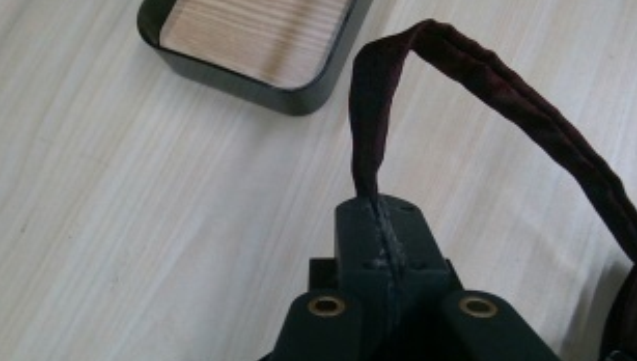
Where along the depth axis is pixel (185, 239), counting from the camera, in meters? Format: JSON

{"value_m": 0.225}

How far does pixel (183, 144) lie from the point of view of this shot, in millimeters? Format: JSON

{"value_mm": 238}

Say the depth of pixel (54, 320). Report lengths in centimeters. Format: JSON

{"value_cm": 22.1}

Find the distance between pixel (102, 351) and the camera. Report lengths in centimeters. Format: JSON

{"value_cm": 21.4}

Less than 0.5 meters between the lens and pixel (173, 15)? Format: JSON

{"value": true}

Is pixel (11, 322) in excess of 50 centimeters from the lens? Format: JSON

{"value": false}

